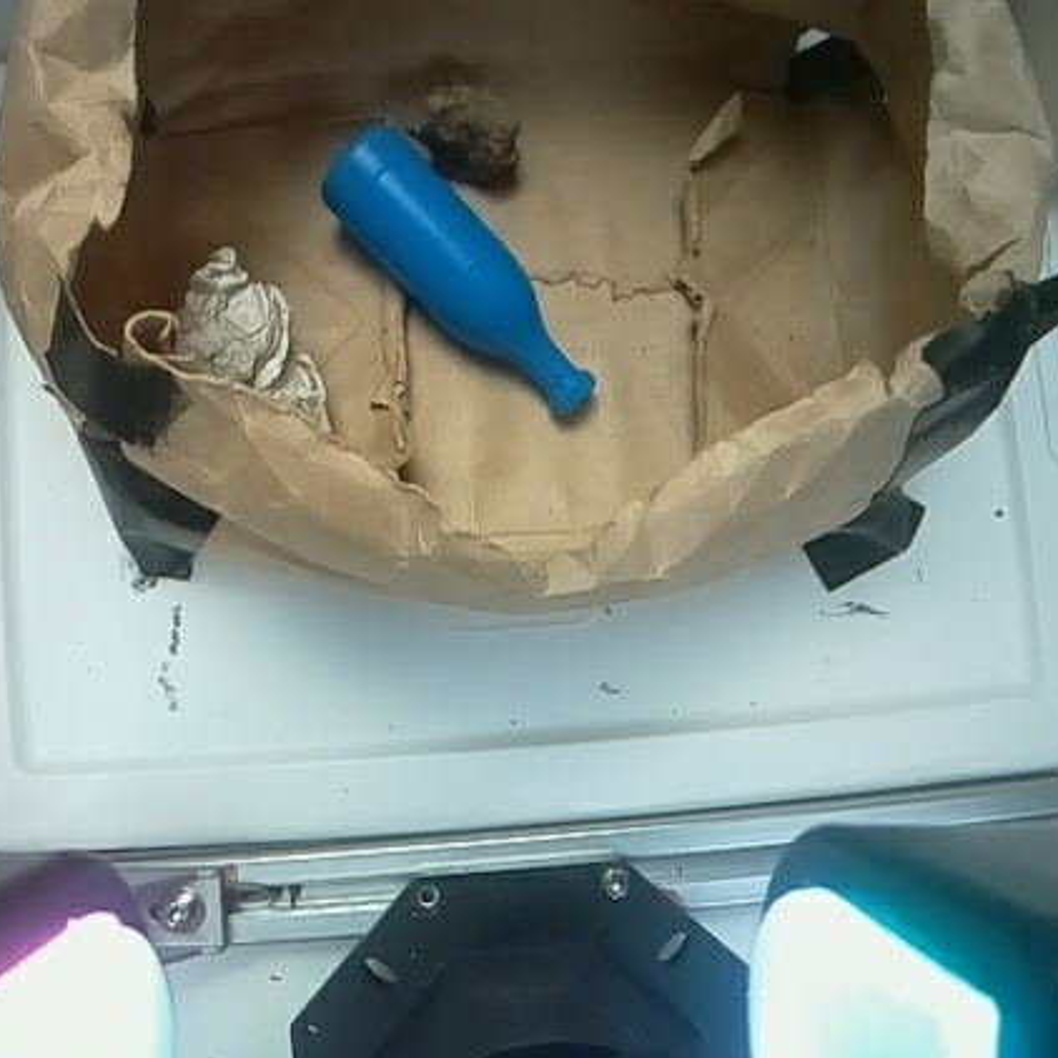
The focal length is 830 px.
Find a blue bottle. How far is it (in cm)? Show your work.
Position in the image: (387, 194)
Edges: (344, 150), (581, 403)
Apparent size = √((581 - 344)² + (403 - 150)²) = 347 px
True size ≈ 11.0 cm
Depth = focal length × true size / apparent size = 830 × 11.0 / 347 = 26.3 cm
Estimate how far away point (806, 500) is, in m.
0.17
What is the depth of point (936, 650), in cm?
27.2
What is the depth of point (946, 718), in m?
0.27
